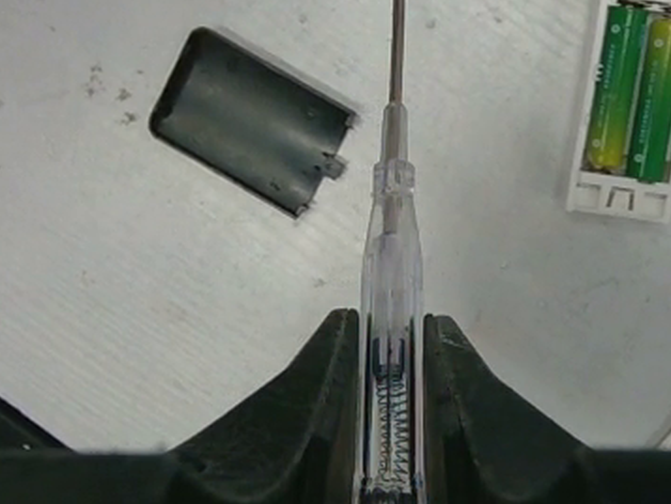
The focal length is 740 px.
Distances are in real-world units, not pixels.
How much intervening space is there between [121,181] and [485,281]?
0.408 ft

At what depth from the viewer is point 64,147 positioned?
0.253 metres

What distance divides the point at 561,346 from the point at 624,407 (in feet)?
0.094

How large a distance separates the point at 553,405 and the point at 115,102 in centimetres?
17.3

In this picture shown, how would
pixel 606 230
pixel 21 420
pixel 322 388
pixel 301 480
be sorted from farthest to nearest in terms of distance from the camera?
pixel 21 420 → pixel 606 230 → pixel 322 388 → pixel 301 480

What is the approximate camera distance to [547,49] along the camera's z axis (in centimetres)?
21.4

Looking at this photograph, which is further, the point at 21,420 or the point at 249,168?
the point at 21,420

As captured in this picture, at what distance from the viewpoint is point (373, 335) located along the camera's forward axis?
0.134 metres

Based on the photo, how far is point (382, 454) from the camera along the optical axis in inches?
4.86

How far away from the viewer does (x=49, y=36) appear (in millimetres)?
247

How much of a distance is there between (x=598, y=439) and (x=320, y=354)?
156 millimetres

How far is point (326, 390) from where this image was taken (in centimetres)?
9.9

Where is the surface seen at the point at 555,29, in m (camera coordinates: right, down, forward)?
(0.065, -0.066, 0.213)

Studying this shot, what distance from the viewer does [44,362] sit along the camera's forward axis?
0.893 feet

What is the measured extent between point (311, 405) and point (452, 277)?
147 mm

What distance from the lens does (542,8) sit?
0.212 metres

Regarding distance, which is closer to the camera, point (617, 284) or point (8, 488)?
point (8, 488)

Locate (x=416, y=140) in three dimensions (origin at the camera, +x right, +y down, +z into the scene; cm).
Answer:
(2.5, -3.5, 22.8)

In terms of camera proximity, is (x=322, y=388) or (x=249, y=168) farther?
(x=249, y=168)

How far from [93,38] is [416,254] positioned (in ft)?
0.510

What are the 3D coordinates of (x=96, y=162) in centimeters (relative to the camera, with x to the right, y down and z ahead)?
(-7.9, -3.0, 25.2)

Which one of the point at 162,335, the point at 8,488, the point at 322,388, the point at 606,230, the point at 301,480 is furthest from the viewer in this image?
the point at 162,335

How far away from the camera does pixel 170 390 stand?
264 millimetres
